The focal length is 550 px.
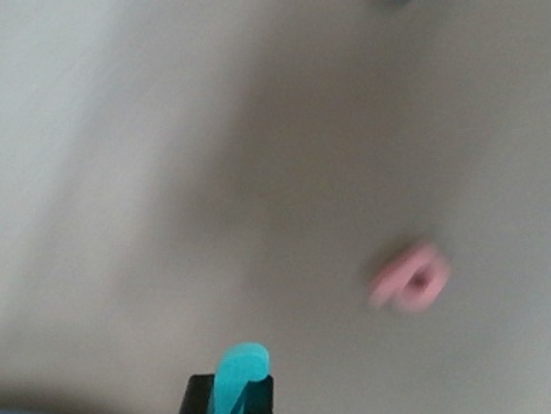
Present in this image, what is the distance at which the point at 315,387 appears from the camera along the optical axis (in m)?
0.269

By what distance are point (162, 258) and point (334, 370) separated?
10.1cm

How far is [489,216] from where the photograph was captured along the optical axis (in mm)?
254

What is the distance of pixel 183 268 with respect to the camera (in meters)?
0.240

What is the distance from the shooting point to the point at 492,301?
0.269m

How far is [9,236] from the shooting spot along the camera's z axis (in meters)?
0.224

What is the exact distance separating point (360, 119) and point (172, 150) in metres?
0.080

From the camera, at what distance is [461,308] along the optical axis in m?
0.267

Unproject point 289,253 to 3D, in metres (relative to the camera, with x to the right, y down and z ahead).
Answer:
(0.006, 0.020, 0.245)

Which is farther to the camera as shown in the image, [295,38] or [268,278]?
[268,278]

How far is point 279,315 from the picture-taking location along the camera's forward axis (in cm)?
25.4

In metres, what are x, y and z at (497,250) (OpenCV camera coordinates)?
(0.105, 0.020, 0.260)

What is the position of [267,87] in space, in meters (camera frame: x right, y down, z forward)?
(-0.003, -0.048, 0.222)

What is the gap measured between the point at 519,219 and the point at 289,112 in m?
0.120

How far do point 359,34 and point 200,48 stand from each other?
6.4cm

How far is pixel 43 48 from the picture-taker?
0.205 meters

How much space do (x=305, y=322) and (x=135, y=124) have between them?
4.65 inches

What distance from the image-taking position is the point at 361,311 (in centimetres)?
26.0

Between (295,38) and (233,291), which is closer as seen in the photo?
(295,38)

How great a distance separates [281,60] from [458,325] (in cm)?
15.4
